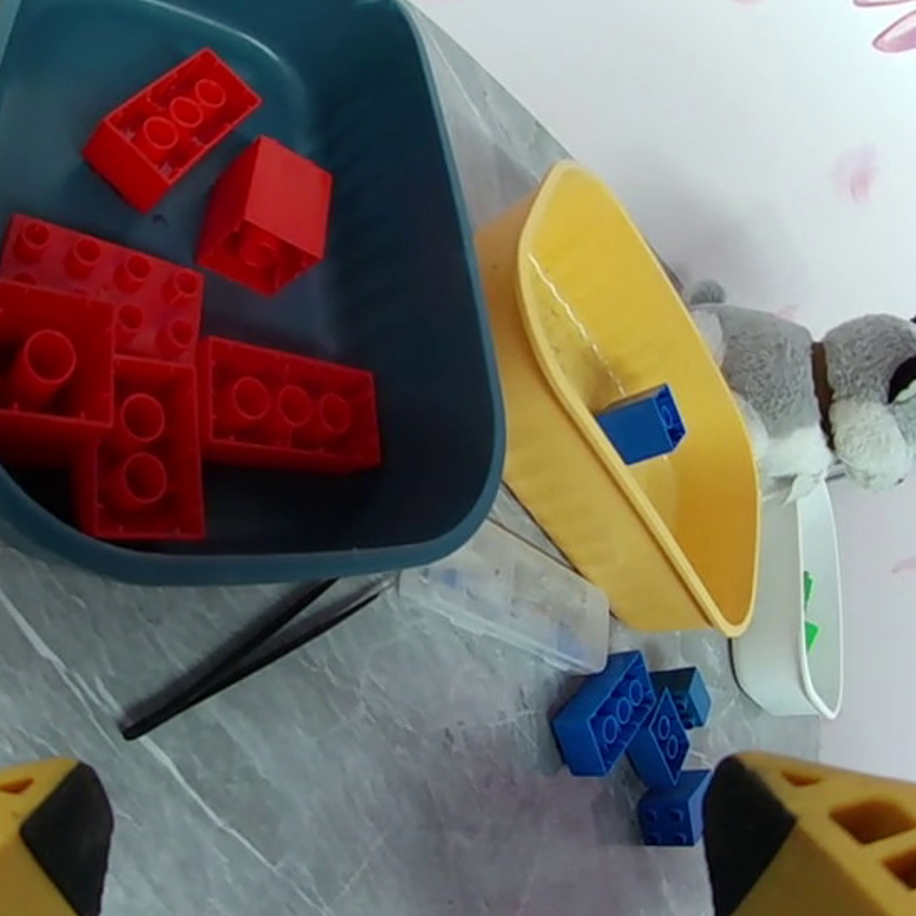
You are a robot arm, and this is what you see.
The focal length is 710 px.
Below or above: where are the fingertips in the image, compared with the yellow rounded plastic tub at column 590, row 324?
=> Below
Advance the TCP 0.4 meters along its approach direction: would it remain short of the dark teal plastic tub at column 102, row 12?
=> Nope
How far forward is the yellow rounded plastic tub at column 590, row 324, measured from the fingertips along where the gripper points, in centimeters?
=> Around 33.3 centimeters
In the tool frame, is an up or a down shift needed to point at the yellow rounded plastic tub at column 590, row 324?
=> Down
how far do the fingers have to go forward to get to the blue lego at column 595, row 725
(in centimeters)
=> Around 14.6 centimeters
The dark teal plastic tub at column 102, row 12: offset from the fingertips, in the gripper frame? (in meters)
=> 0.120 meters to the left / 0.141 meters up / 0.206 meters forward
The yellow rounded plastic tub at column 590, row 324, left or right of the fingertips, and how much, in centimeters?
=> 10.4 centimeters to the right
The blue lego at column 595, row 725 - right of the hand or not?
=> Yep
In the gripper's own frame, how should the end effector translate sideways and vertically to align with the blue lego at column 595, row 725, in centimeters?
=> 8.1 centimeters to the right / 15.6 centimeters down
